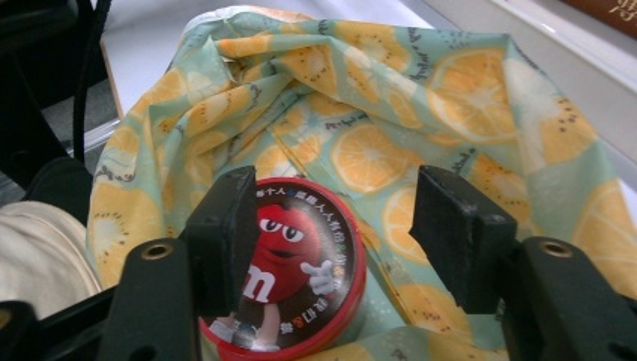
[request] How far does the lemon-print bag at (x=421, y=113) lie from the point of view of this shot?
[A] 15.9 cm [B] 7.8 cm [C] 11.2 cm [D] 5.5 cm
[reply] A
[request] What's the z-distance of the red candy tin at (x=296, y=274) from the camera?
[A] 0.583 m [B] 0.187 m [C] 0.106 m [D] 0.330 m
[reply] C
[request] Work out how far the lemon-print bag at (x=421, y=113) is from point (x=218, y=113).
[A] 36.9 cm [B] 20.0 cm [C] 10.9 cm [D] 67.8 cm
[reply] C
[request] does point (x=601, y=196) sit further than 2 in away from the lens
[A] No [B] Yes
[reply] B
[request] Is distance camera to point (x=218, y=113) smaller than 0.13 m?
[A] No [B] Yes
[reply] A
